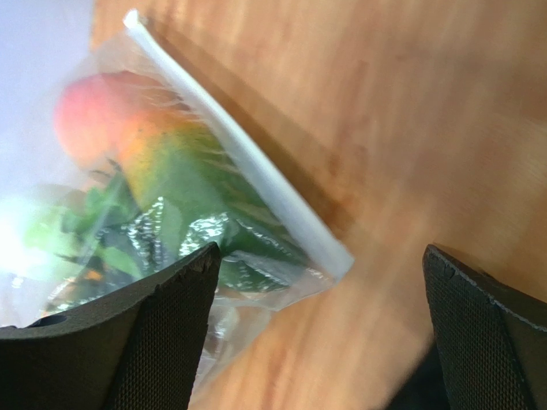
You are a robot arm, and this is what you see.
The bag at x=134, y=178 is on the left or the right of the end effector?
Left.
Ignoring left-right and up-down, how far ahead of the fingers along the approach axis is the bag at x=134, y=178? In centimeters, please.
4.2 cm.
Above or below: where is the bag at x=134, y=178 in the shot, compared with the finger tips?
Above.
